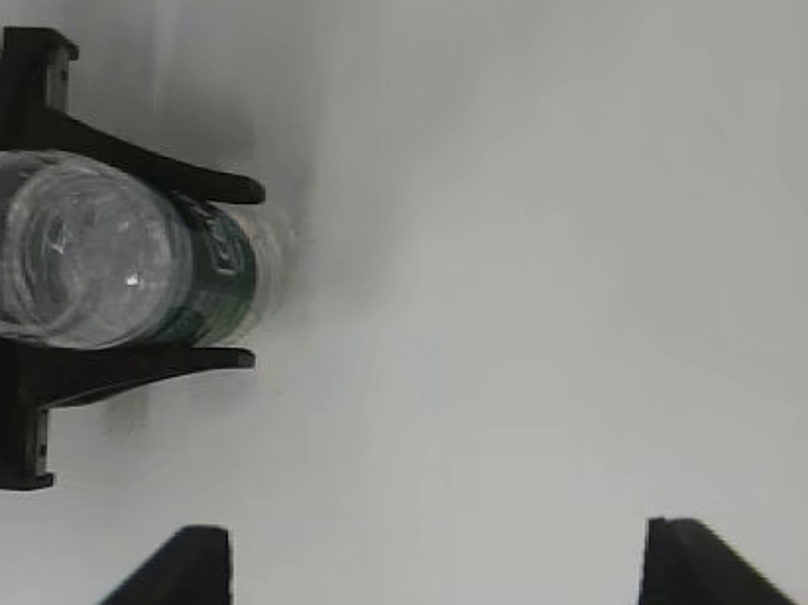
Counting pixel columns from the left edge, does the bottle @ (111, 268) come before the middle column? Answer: yes
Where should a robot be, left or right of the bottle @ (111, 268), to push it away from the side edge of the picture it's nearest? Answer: left
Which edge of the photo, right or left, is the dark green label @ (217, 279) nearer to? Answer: left
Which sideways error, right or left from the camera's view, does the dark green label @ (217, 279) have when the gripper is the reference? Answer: left
